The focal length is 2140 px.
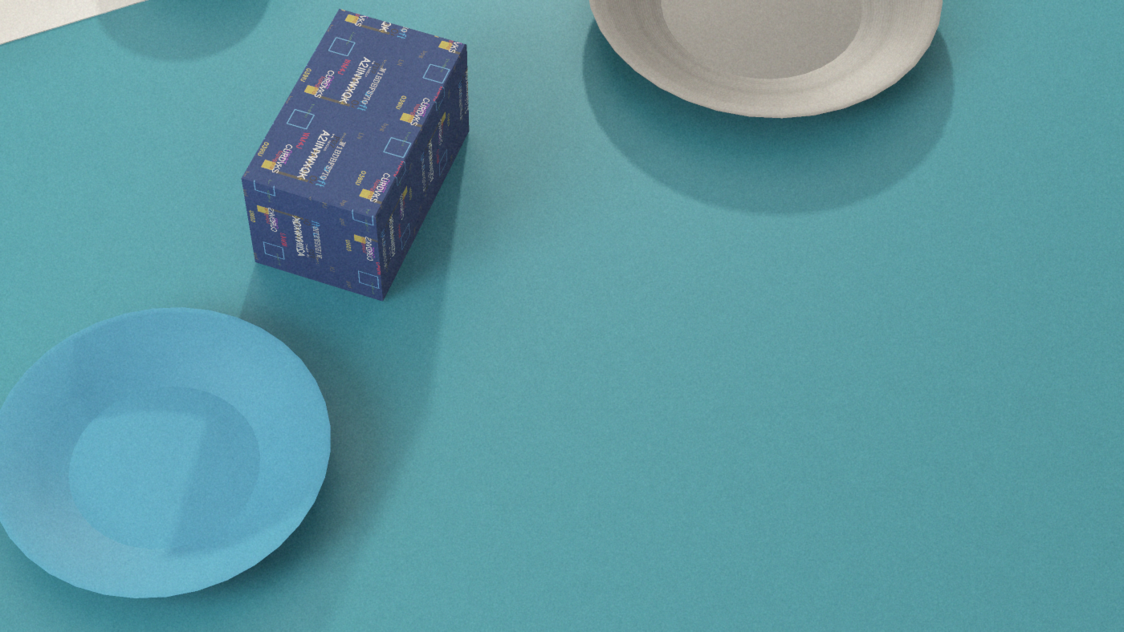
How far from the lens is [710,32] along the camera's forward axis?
125.2 centimetres

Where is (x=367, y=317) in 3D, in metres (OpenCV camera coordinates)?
(-0.103, 0.001, 1.136)

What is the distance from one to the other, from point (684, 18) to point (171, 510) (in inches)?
16.85

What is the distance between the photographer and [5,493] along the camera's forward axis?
1046 mm

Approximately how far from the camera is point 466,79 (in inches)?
46.10

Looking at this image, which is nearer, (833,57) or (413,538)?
(413,538)

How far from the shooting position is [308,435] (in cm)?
107.2

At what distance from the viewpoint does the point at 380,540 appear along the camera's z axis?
41.65 inches

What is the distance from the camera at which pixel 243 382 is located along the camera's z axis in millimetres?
1099

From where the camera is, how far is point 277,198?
1.099 m

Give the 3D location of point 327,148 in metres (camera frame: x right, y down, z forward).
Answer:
(-0.121, -0.086, 1.107)

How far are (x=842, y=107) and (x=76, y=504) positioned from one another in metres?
0.470

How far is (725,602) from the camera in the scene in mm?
1041

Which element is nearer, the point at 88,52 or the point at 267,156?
the point at 267,156

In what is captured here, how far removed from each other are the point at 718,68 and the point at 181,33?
31.3 cm

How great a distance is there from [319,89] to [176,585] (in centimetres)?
27.7

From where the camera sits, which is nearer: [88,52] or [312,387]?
[312,387]
